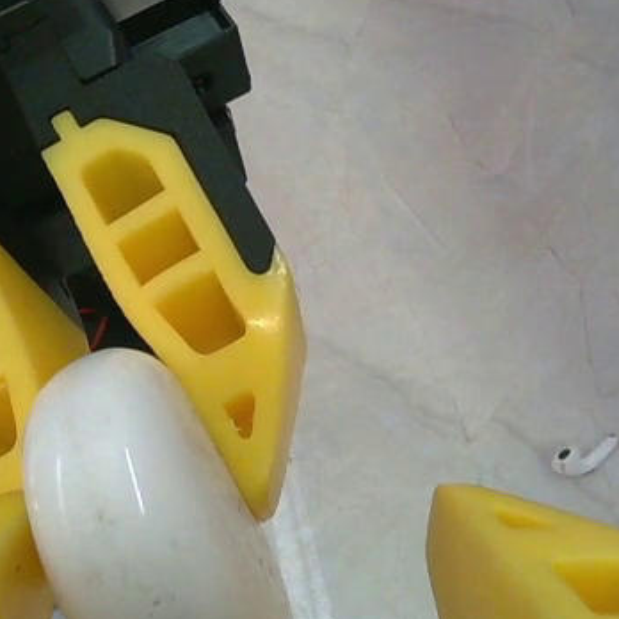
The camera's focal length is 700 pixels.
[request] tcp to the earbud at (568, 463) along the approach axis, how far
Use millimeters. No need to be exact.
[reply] 182
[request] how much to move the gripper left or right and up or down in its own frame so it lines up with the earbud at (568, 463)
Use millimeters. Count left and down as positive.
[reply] (-155, 155)
